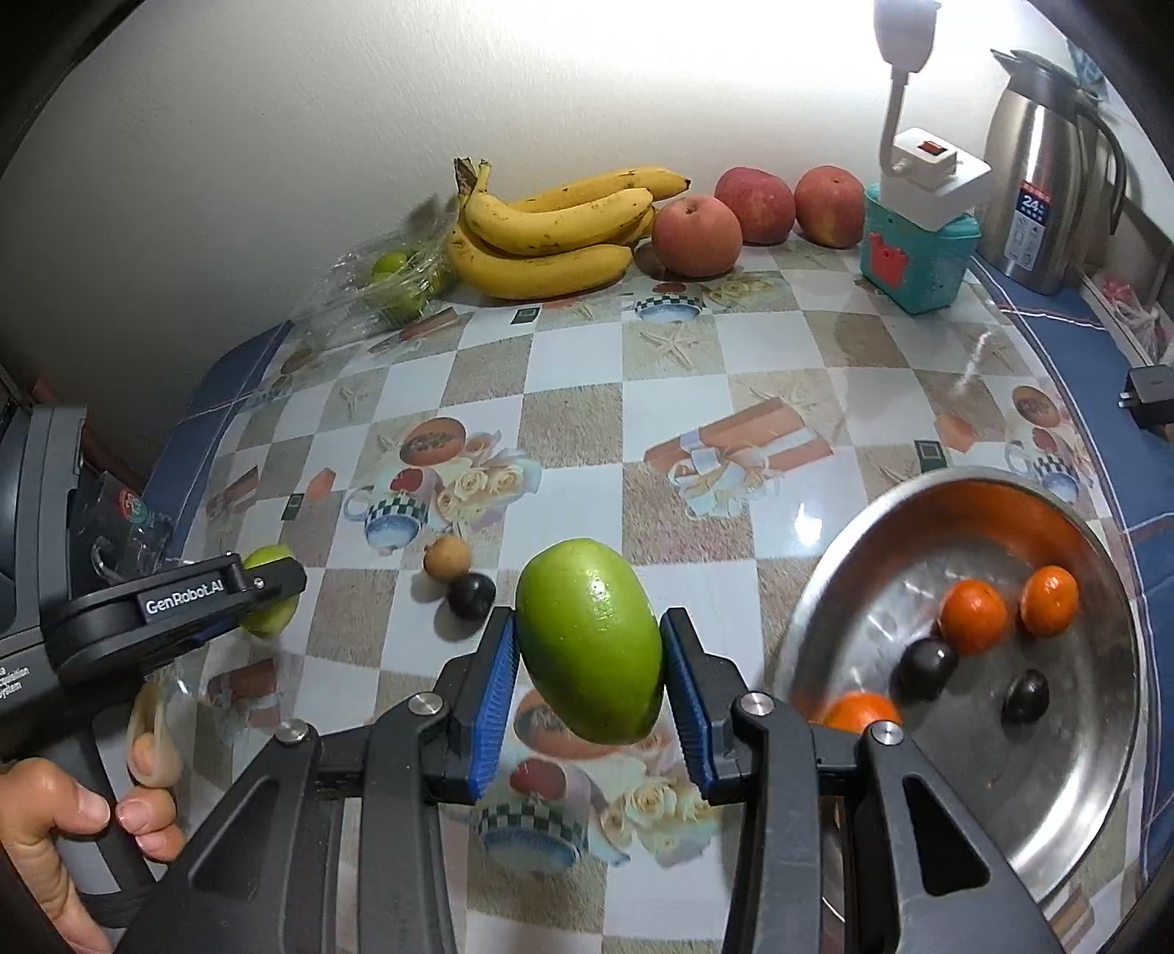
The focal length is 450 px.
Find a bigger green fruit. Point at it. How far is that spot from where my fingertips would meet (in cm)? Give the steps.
Where the fingertips would meet: pixel (588, 628), depth ≈ 12.9 cm
Bigger green fruit: pixel (588, 634), depth ≈ 10.0 cm
Forward = object depth - fingertip depth = 10.0 - 12.9 = -2.9 cm
Right of the fingertips ≈ 0.0 cm
Down from the fingertips ≈ -0.7 cm
Total distance = sqrt(forward^2 + right^2 + down^2) = sqrt((-2.9)^2 + 0.0^2 + (-0.7)^2) = 3.0 cm
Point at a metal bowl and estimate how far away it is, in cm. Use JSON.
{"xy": [935, 514], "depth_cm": 17.2}
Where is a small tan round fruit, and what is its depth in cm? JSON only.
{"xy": [446, 558], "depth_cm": 22.5}
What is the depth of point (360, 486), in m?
0.298
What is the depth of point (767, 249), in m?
0.332
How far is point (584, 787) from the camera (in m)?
0.173
